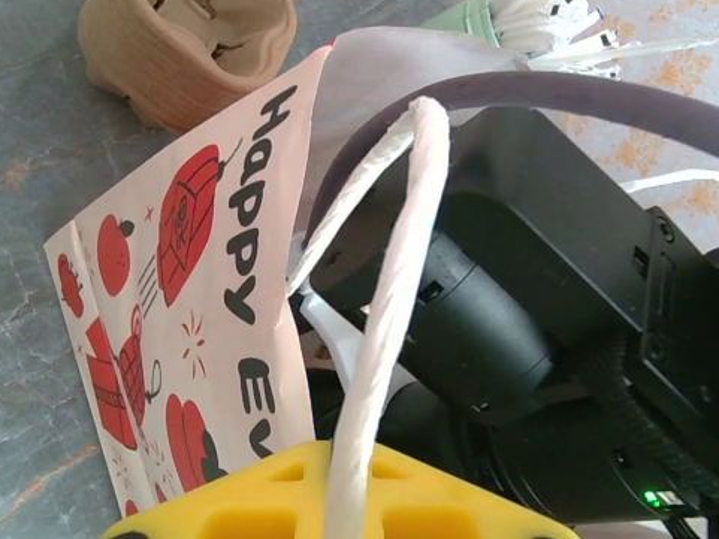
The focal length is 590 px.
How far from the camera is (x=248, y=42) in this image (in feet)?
1.19

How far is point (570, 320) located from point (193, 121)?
0.948 feet

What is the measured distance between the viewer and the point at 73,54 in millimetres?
373

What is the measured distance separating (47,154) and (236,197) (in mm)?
244

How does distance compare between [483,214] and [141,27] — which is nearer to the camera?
[483,214]

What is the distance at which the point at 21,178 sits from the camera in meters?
0.34

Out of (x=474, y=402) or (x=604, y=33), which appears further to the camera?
(x=604, y=33)

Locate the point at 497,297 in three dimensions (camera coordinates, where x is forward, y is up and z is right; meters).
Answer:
(0.135, -0.006, 0.031)

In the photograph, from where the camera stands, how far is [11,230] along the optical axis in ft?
1.07

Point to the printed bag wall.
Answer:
[204,269]

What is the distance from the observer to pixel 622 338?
0.417 ft

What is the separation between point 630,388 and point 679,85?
648 millimetres

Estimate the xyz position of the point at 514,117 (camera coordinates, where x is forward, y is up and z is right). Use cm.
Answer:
(13.4, 3.5, 3.5)

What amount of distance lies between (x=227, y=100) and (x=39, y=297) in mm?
159

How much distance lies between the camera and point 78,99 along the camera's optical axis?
36.9cm

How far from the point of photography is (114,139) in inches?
15.07

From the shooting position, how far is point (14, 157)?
0.33 meters

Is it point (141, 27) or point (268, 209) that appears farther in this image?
point (141, 27)
